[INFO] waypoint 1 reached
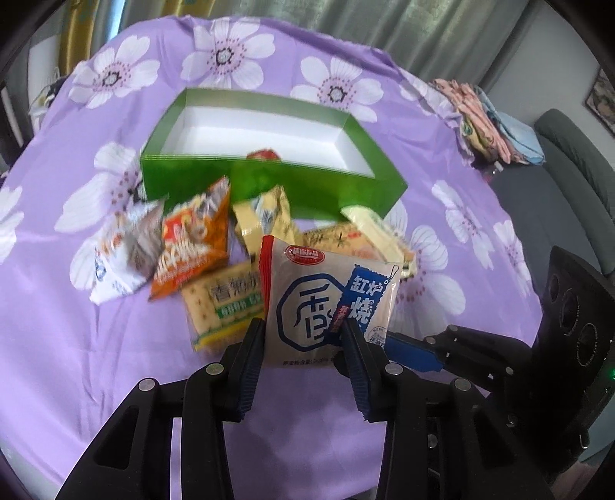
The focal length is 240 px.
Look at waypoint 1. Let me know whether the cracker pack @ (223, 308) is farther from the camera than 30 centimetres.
No
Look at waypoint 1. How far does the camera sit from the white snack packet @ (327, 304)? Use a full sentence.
The white snack packet @ (327, 304) sits 12 centimetres from the camera.
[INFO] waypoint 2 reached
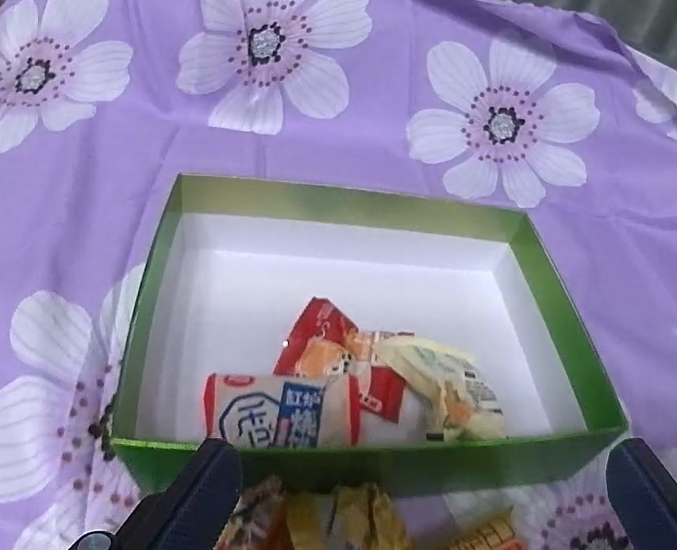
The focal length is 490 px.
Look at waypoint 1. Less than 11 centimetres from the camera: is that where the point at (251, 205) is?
No
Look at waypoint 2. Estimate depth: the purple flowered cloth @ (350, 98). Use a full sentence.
By my estimate, the purple flowered cloth @ (350, 98) is 54 centimetres from the camera.
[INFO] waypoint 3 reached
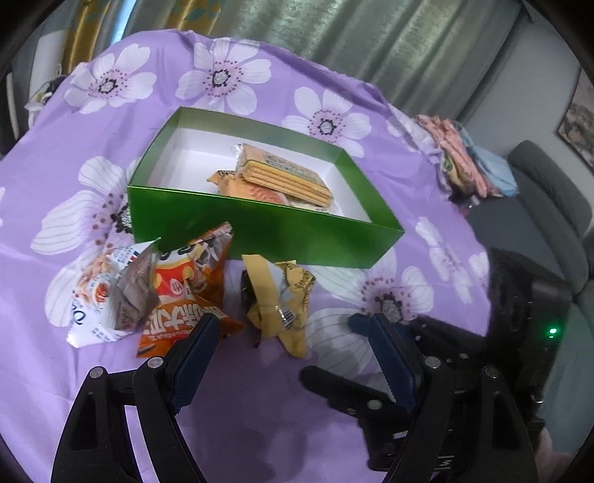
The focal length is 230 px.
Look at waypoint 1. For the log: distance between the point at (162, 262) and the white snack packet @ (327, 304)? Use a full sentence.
The segment joining the point at (162, 262) and the white snack packet @ (327, 304) has a length of 12 centimetres.
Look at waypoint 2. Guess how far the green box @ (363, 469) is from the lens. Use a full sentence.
The camera depth at the green box @ (363, 469) is 22 centimetres.
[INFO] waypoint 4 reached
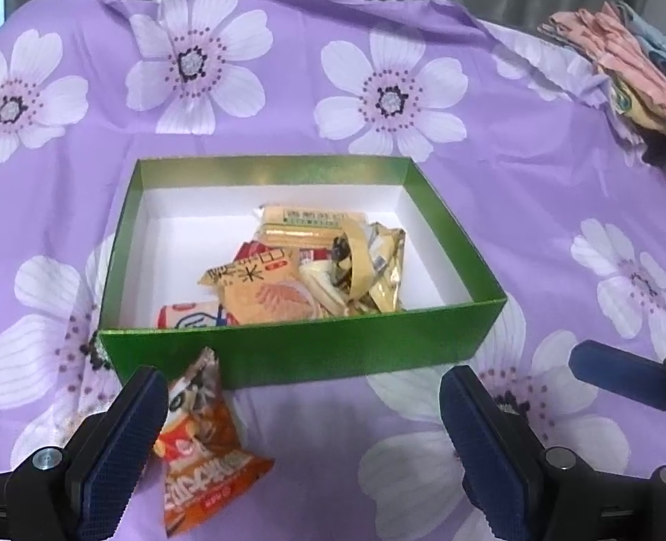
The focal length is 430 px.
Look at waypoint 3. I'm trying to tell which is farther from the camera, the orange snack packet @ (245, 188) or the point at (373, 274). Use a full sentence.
From the camera's viewpoint, the farther of the orange snack packet @ (245, 188) and the point at (373, 274) is the point at (373, 274).
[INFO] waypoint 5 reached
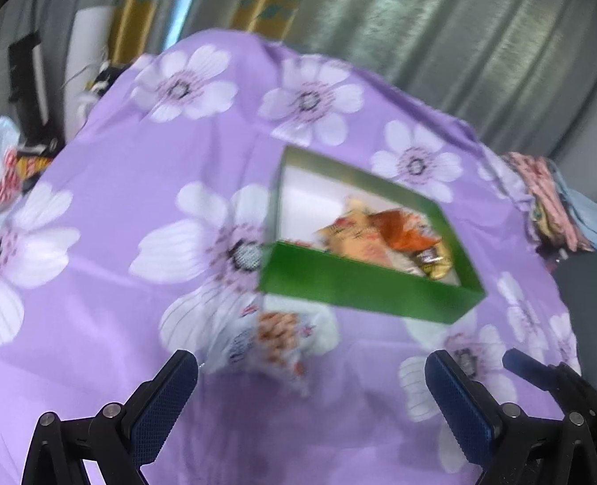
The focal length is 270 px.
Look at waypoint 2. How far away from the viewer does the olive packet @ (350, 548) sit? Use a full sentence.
By my estimate, the olive packet @ (350, 548) is 19 centimetres from the camera.
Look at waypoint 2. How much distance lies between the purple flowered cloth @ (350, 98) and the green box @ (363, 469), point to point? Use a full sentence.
In the real scene, the purple flowered cloth @ (350, 98) and the green box @ (363, 469) are separated by 44 centimetres, point to point.
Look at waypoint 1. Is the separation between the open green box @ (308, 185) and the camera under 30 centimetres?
Yes
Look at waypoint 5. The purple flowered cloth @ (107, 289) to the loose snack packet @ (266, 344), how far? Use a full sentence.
The distance separating the purple flowered cloth @ (107, 289) and the loose snack packet @ (266, 344) is roughly 15 centimetres.
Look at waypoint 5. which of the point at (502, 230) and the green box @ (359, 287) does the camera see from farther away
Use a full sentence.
Of the point at (502, 230) and the green box @ (359, 287), the one with the larger depth is the point at (502, 230).
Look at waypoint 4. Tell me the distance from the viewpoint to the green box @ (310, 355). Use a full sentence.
The green box @ (310, 355) is at a depth of 27 centimetres.
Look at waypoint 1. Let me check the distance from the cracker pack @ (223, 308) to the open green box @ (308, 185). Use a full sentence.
Going straight from the cracker pack @ (223, 308) to the open green box @ (308, 185) covers 13 centimetres.
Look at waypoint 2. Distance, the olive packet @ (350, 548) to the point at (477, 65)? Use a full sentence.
The 3D distance between the olive packet @ (350, 548) and the point at (477, 65) comes to 52 centimetres.
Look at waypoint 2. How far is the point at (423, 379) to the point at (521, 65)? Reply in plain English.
Straight-line distance, the point at (423, 379) to the point at (521, 65): 44 centimetres.
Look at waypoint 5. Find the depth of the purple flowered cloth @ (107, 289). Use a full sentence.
From where the picture was taken, the purple flowered cloth @ (107, 289) is about 19 centimetres away.
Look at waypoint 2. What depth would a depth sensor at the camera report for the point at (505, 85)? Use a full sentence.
The point at (505, 85) has a depth from the camera of 54 centimetres.
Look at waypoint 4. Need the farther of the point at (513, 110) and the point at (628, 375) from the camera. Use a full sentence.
In terms of distance to the camera, between the point at (513, 110) and the point at (628, 375) the larger belongs to the point at (513, 110).
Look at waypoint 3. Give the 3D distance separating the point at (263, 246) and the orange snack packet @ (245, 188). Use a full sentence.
The straight-line distance between the point at (263, 246) and the orange snack packet @ (245, 188) is 6 centimetres.
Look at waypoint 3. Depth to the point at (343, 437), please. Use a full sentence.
The distance between the lens and the point at (343, 437) is 13 centimetres.
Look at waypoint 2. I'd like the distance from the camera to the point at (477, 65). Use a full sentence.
From the lens, the point at (477, 65) is about 53 centimetres away.
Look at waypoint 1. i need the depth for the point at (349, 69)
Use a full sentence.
The picture puts the point at (349, 69) at a depth of 45 centimetres.
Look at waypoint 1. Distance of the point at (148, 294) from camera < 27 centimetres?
Yes
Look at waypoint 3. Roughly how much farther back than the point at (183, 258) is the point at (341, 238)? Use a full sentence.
The distance from the camera to the point at (341, 238) exceeds that to the point at (183, 258) by 9 centimetres.
